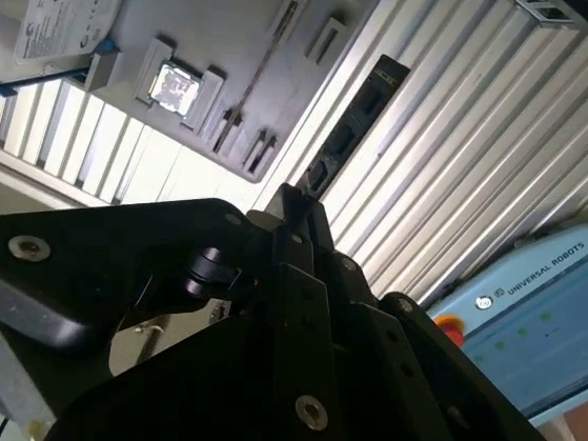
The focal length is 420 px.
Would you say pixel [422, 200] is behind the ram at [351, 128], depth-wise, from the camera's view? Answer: yes
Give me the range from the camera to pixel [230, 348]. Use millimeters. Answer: About 78 mm.
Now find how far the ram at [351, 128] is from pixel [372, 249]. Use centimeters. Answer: Roughly 30.8 cm.
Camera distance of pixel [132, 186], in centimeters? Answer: It's 40.5 cm away.
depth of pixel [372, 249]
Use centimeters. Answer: 43.7 cm, roughly.
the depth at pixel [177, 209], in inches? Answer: Roughly 4.0 in from the viewpoint.
